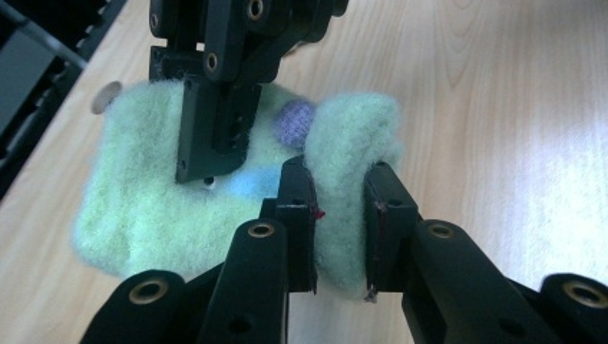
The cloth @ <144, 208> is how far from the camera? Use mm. 90 mm
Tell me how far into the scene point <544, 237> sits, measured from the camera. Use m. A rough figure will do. 0.16 m
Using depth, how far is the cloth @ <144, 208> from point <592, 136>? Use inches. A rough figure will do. 9 in
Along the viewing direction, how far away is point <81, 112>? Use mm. 393 mm
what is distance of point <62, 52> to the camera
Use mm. 1356 mm
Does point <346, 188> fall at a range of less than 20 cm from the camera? yes
